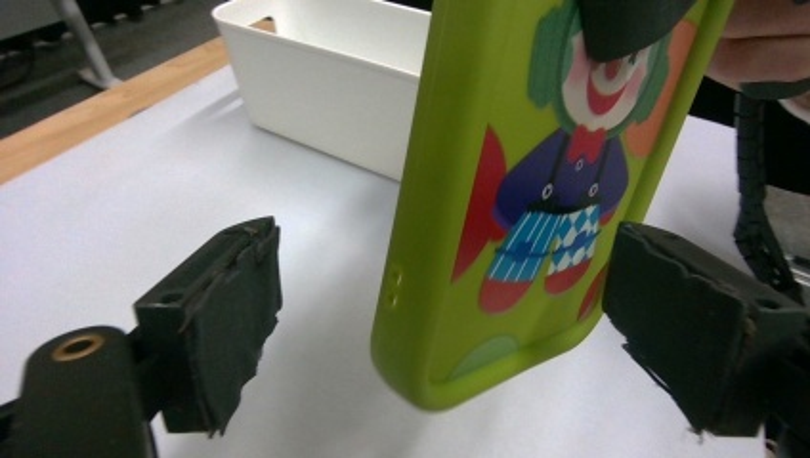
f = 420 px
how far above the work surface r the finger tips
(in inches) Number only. 5.0
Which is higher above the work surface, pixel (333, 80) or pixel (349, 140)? pixel (333, 80)
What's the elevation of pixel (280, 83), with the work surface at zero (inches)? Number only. 2.3
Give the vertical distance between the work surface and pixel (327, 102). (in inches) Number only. 2.2
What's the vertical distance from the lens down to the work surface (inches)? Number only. 8.4
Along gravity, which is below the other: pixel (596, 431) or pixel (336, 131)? pixel (596, 431)
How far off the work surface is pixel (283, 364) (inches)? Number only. 0.0
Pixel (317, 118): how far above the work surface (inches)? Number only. 1.5
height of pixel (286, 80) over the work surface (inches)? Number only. 2.5
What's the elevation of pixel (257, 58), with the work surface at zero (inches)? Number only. 2.9
